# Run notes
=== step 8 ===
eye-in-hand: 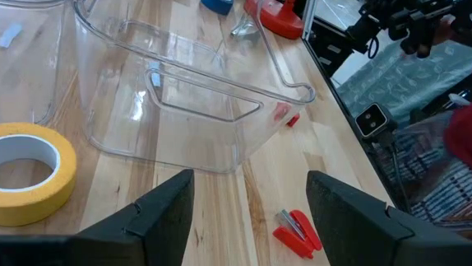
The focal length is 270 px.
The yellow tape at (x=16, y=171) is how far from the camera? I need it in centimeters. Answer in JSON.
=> {"estimate_cm": 17.8}
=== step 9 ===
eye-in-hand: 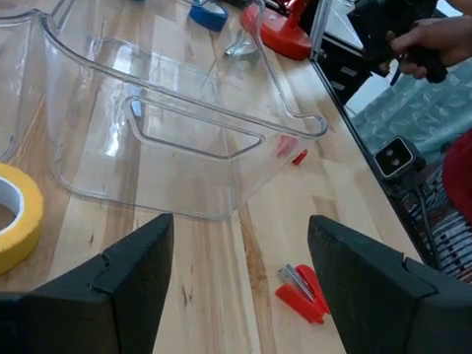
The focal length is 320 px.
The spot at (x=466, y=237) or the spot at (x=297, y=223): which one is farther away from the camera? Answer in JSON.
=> {"estimate": "spot at (x=466, y=237)"}
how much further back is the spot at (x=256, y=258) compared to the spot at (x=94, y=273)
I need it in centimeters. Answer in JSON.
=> {"estimate_cm": 20.0}
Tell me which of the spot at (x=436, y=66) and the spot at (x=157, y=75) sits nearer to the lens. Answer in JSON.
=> {"estimate": "spot at (x=157, y=75)"}
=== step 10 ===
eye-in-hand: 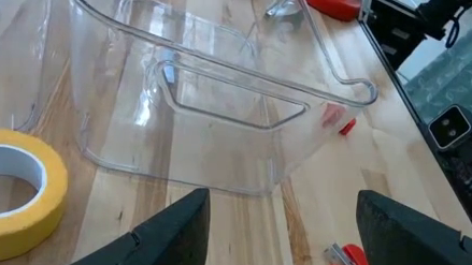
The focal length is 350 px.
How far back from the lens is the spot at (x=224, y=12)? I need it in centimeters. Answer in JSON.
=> {"estimate_cm": 48.5}
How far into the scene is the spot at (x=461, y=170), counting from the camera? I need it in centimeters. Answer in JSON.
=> {"estimate_cm": 44.0}
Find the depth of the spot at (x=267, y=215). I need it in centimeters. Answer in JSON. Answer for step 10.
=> {"estimate_cm": 25.9}
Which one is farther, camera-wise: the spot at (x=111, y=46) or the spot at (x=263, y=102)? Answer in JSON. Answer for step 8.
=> {"estimate": "spot at (x=263, y=102)"}
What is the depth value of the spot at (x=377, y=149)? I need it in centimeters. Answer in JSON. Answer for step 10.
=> {"estimate_cm": 40.6}
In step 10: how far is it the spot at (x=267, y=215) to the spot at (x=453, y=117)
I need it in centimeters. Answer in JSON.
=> {"estimate_cm": 35.0}
